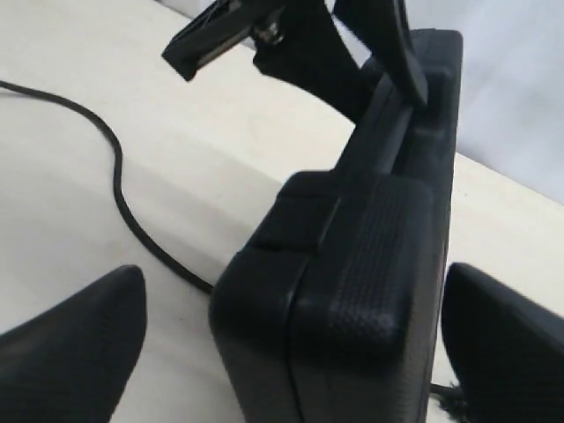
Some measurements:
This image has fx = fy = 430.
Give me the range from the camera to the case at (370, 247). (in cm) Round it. Around 13 centimetres
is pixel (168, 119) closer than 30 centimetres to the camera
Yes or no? No
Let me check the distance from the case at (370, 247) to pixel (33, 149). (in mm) Around 355 millimetres
